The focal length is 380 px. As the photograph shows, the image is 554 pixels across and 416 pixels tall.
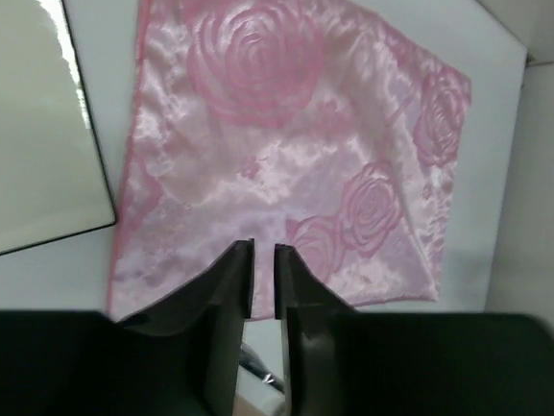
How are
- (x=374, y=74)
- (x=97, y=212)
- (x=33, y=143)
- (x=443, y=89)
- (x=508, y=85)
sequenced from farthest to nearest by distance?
(x=508, y=85) → (x=443, y=89) → (x=374, y=74) → (x=97, y=212) → (x=33, y=143)

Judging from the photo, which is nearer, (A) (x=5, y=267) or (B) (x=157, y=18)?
(A) (x=5, y=267)

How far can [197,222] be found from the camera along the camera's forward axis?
36.5 cm

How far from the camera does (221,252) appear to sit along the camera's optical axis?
38.8 cm

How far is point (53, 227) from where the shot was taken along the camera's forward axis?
0.965 feet

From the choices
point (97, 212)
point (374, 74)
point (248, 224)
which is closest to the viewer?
point (97, 212)

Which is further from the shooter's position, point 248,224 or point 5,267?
point 248,224

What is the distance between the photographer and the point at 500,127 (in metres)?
0.758

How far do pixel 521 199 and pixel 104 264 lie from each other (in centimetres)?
86.7

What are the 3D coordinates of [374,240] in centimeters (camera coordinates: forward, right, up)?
(53.7, 14.0, -4.7)

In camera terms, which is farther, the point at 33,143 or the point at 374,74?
the point at 374,74

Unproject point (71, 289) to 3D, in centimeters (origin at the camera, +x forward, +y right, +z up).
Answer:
(30.9, -16.9, -6.7)

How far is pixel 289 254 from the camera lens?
0.418ft

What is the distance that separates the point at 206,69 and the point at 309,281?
300 mm

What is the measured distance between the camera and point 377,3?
48.5cm

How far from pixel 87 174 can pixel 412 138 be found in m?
0.439

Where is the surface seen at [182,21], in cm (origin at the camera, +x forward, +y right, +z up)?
(33.0, -8.3, 16.4)

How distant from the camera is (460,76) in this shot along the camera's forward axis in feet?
2.064

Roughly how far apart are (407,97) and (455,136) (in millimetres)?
159

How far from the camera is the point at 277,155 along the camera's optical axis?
408 mm

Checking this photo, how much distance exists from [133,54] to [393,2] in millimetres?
367

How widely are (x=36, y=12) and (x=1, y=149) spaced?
100 millimetres

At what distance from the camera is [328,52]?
1.406 ft
